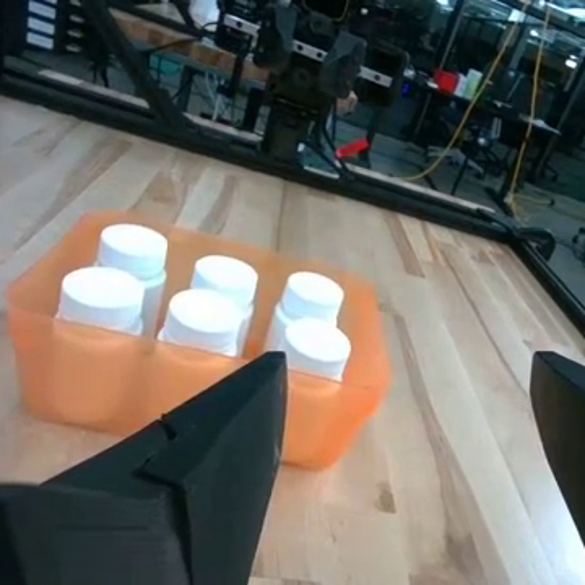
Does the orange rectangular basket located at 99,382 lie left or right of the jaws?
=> left
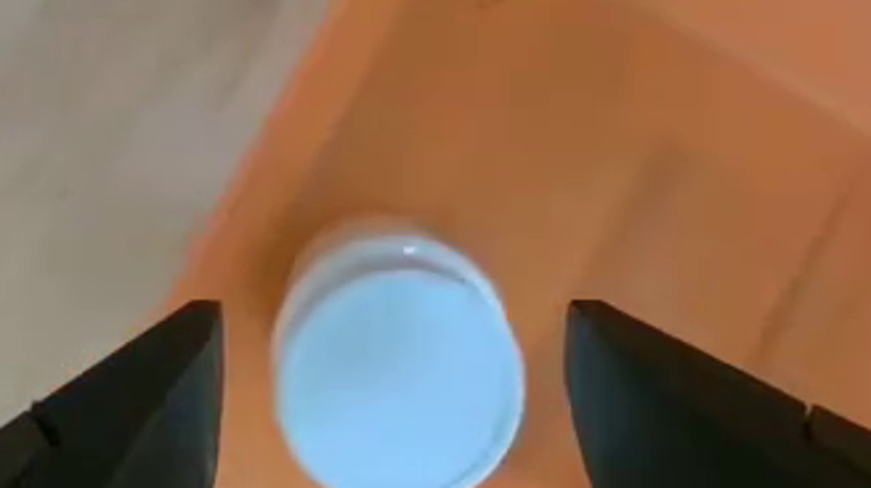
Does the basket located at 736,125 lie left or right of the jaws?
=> right
